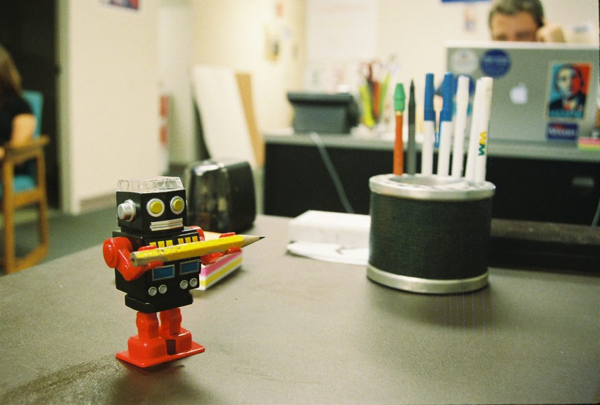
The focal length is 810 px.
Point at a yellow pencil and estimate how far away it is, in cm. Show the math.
Location: (192, 249)
Edges: (130, 259), (263, 237)
Size in pixels = √((263 - 130)² + (259 - 237)²) = 135 px
Physical size ≈ 8.5 cm
Depth = focal length × physical size / size in pixels = 810 × 8.5 / 135 = 51.0 cm
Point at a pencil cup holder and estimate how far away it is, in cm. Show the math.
Location: (429, 233)
Edges: (371, 217), (488, 250)
Size in pixels = √((488 - 371)² + (250 - 217)²) = 122 px
Physical size ≈ 9.9 cm
Depth = focal length × physical size / size in pixels = 810 × 9.9 / 122 = 65.7 cm
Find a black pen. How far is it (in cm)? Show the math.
Location: (411, 133)
Edges: (411, 80), (412, 173)
Size in pixels = √((412 - 411)² + (173 - 80)²) = 93 px
Physical size ≈ 8.3 cm
Depth = focal length × physical size / size in pixels = 810 × 8.3 / 93 = 72.3 cm
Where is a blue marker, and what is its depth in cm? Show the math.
Location: (446, 126)
Edges: (442, 175), (449, 73)
Size in pixels = √((449 - 442)² + (175 - 73)²) = 102 px
Physical size ≈ 8.9 cm
Depth = focal length × physical size / size in pixels = 810 × 8.9 / 102 = 70.7 cm
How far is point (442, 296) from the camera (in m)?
0.660
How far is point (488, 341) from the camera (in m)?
0.583
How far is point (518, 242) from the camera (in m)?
0.754
